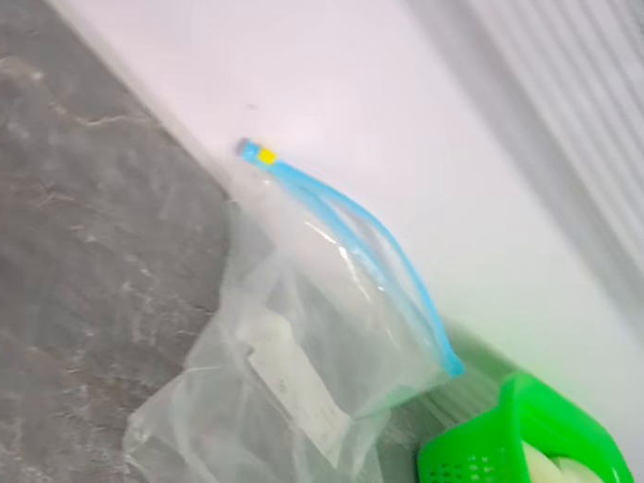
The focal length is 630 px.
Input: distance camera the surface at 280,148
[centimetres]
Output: approximately 54.3 cm
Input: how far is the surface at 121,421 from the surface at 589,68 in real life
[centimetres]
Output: approximately 36.8 cm
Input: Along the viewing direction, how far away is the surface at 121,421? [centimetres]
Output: approximately 33.7 cm
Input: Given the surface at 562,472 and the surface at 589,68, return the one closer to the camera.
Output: the surface at 589,68
